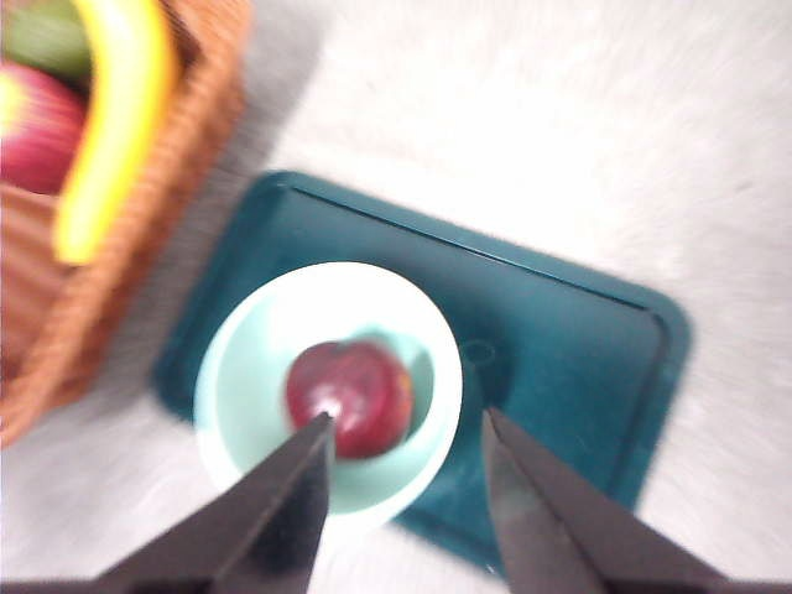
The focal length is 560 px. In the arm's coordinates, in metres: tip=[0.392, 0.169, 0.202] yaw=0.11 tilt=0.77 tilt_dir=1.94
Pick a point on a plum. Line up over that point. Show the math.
Plum: pixel (353, 380)
Spot straight below the gripper: (486, 475)
Gap right in the image ≈ -0.051 m
Gap up in the image ≈ 0.036 m
Image right, in the arm's axes = (cos(yaw), sin(yaw)) = (cos(0.11), sin(0.11)) = (0.994, 0.110)
Image up, in the arm's axes = (-sin(yaw), cos(yaw)) = (-0.110, 0.994)
Move = gap right × image right + gap up × image up = -0.051 × (0.994, 0.110) + 0.036 × (-0.110, 0.994) = (-0.055, 0.030) m
New position = tip + move = (0.392, 0.169) + (-0.055, 0.030) = (0.337, 0.199) m
Distance to move = √((-0.055)² + 0.030²) = 0.063 m
Lined up before the move (within 0.02 m)? 0.063 ≥ 0.02, so no
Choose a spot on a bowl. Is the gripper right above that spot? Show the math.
Bowl: pixel (337, 300)
Spot straight below the gripper: (486, 475)
Gap right in the image ≈ -0.069 m
Gap up in the image ≈ 0.083 m
Image right, in the arm's axes = (cos(yaw), sin(yaw)) = (cos(0.11), sin(0.11)) = (0.994, 0.110)
Image up, in the arm's axes = (-sin(yaw), cos(yaw)) = (-0.110, 0.994)
Move = gap right × image right + gap up × image up = -0.069 × (0.994, 0.110) + 0.083 × (-0.110, 0.994) = (-0.078, 0.075) m
New position = tip + move = (0.392, 0.169) + (-0.078, 0.075) = (0.314, 0.244) m
Distance to move = √((-0.078)² + 0.075²) = 0.108 m
Lined up (within 0.02 m)? 0.108 ≥ 0.02, so no
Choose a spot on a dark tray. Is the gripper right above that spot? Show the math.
Dark tray: pixel (576, 349)
Spot straight below the gripper: (486, 475)
Gap right in the image ≈ 0.049 m
Gap up in the image ≈ 0.061 m
Image right, in the arm's axes = (cos(yaw), sin(yaw)) = (cos(0.11), sin(0.11)) = (0.994, 0.110)
Image up, in the arm's axes = (-sin(yaw), cos(yaw)) = (-0.110, 0.994)
Move = gap right × image right + gap up × image up = 0.049 × (0.994, 0.110) + 0.061 × (-0.110, 0.994) = (0.042, 0.066) m
New position = tip + move = (0.392, 0.169) + (0.042, 0.066) = (0.434, 0.235) m
Distance to move = √(0.042² + 0.066²) = 0.078 m
Lined up (within 0.02 m)? 0.078 ≥ 0.02, so no
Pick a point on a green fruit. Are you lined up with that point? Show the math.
Green fruit: pixel (45, 40)
Spot straight below the gripper: (486, 475)
Gap right in the image ≈ -0.243 m
Gap up in the image ≈ 0.241 m
Image right, in the arm's axes = (cos(yaw), sin(yaw)) = (cos(0.11), sin(0.11)) = (0.994, 0.110)
Image up, in the arm's axes = (-sin(yaw), cos(yaw)) = (-0.110, 0.994)
Move = gap right × image right + gap up × image up = -0.243 × (0.994, 0.110) + 0.241 × (-0.110, 0.994) = (-0.268, 0.213) m
New position = tip + move = (0.392, 0.169) + (-0.268, 0.213) = (0.124, 0.382) m
Distance to move = √((-0.268)² + 0.213²) = 0.342 m
Lined up (within 0.02 m)? 0.342 ≥ 0.02, so no
